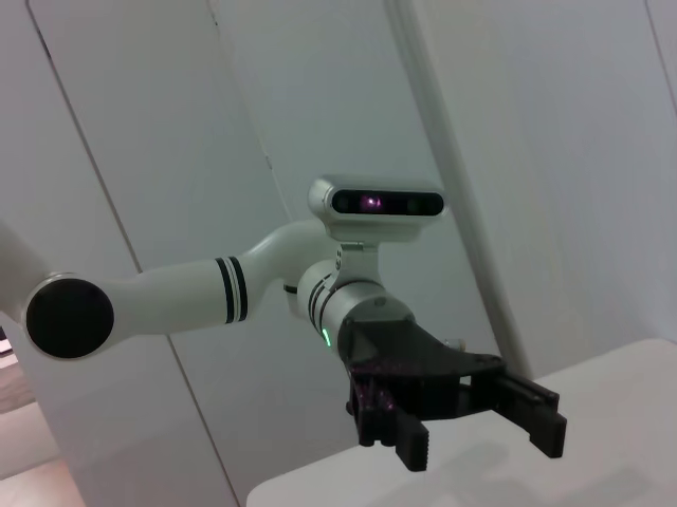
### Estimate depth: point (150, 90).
5.2 ft, roughly.

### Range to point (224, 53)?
5.1 ft from the camera.

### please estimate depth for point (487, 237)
Depth: 4.6 ft.

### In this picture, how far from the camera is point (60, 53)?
Roughly 5.1 ft from the viewpoint.

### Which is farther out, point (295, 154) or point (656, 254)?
That's point (295, 154).

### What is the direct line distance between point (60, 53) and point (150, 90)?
Looks like 0.7 ft.

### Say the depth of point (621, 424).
Roughly 2.3 ft from the viewpoint.

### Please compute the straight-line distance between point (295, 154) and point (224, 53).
About 1.0 ft.

